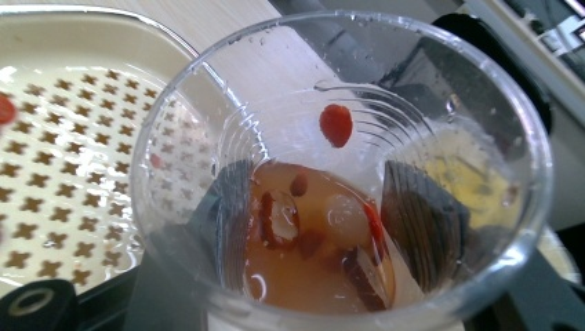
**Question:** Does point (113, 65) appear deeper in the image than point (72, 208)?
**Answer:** yes

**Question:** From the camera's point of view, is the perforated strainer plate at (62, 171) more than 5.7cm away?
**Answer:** yes

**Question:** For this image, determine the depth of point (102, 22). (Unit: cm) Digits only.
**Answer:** 16.1

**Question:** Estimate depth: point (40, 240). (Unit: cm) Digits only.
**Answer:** 12.1

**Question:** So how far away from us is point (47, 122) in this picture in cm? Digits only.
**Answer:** 14.4

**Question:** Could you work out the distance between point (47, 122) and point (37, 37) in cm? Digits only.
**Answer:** 4.2

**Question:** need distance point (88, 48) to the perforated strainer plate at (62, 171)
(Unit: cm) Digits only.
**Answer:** 7.3

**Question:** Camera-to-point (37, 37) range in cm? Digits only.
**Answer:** 14.6

